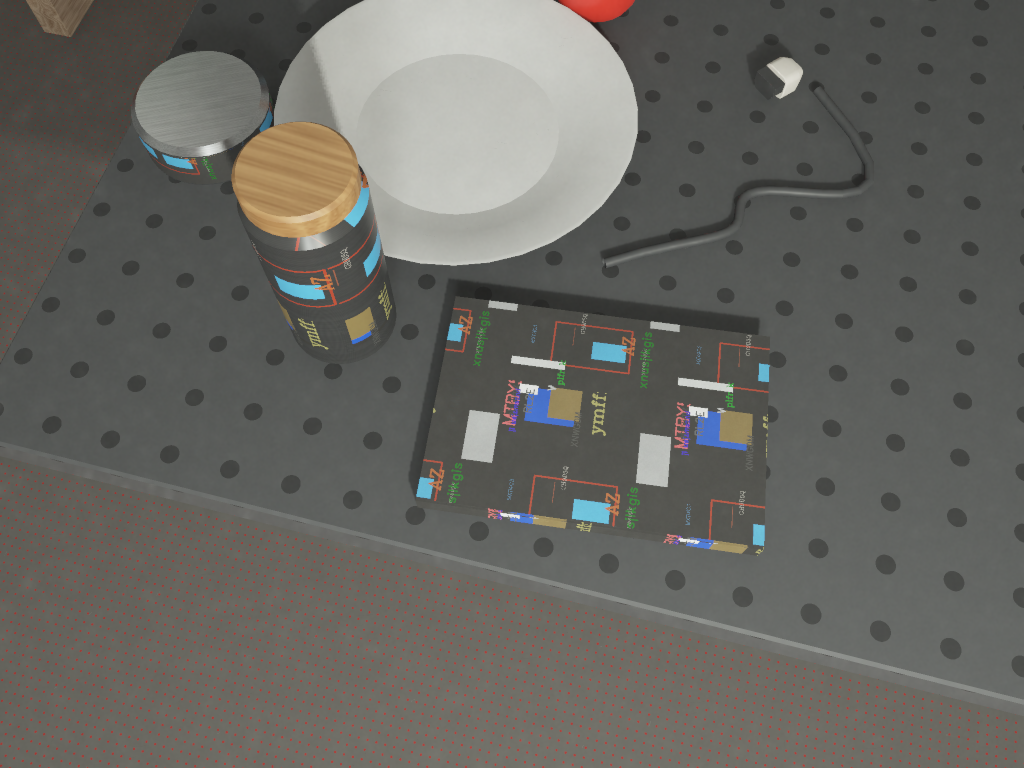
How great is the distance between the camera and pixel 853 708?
1072mm

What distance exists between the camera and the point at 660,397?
0.502 m

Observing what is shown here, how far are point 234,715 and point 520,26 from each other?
33.12 inches

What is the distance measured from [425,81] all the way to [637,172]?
15.6 cm

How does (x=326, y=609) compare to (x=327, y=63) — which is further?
(x=326, y=609)

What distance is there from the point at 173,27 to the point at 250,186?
130.4 cm

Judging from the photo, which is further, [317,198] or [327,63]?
[327,63]

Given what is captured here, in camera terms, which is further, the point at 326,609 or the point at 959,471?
the point at 326,609

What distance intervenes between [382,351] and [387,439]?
0.181ft

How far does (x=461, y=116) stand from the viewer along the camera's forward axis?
0.596 metres

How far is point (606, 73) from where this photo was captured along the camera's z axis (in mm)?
593

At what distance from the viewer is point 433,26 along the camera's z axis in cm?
62.0

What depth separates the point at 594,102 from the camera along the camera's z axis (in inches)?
23.23

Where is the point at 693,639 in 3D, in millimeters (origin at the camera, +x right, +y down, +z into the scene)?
(220, 310, 1104)

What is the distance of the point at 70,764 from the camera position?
3.416 feet

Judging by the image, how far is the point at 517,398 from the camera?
0.502 m

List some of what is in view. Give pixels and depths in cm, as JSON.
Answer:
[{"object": "jar", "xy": [316, 239], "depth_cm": 41.1}, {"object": "book", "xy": [601, 426], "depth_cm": 49.5}]

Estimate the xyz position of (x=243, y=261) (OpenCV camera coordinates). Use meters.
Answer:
(-0.163, -0.075, 0.553)
